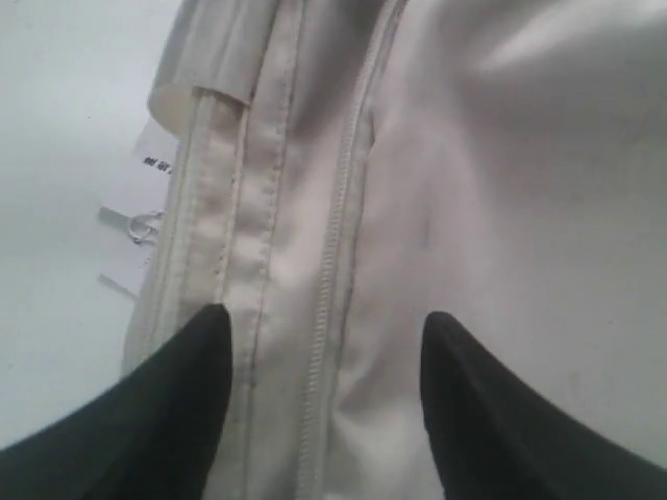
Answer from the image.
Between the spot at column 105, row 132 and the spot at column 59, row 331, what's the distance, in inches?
4.3 in

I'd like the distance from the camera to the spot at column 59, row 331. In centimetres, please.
25.6 cm

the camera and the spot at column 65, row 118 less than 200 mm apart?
no

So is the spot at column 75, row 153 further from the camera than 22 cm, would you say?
yes

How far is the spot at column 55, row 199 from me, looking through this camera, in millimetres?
276 mm

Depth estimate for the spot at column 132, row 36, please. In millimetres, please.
303 mm

